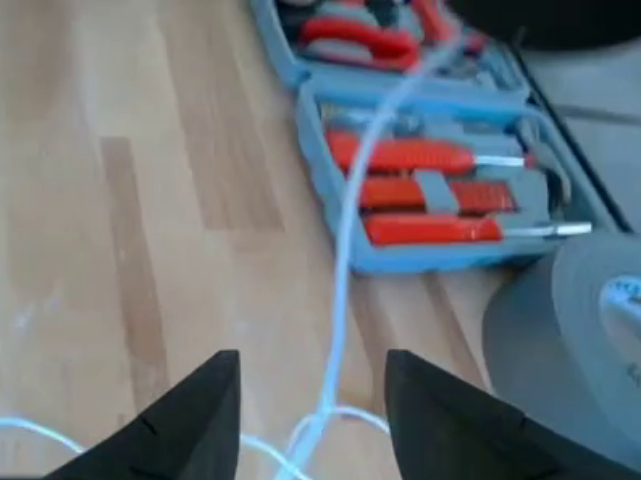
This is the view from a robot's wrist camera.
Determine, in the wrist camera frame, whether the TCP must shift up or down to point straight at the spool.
Down
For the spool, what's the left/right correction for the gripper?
0.155 m right
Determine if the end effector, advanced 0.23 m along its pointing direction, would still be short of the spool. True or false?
False
